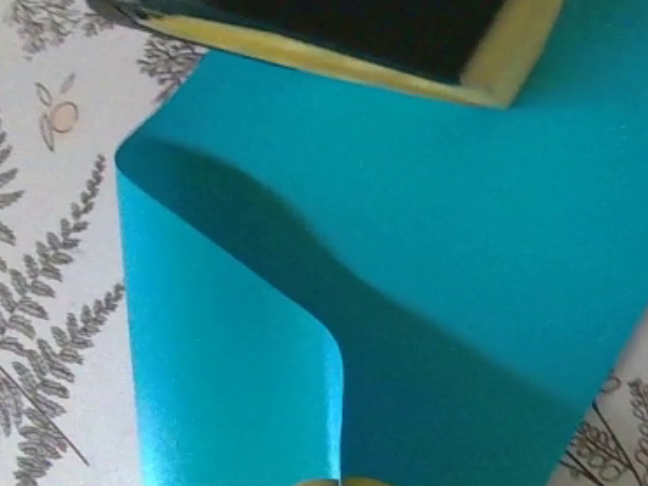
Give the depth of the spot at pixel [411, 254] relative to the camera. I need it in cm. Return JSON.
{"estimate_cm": 11.7}
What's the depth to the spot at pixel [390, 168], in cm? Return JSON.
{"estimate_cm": 12.3}
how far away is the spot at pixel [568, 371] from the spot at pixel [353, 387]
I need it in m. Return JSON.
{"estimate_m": 0.034}
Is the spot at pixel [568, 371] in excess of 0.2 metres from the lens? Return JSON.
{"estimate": false}
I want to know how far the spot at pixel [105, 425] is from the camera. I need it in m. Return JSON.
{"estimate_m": 0.130}
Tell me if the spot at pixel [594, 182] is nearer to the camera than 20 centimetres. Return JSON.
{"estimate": true}
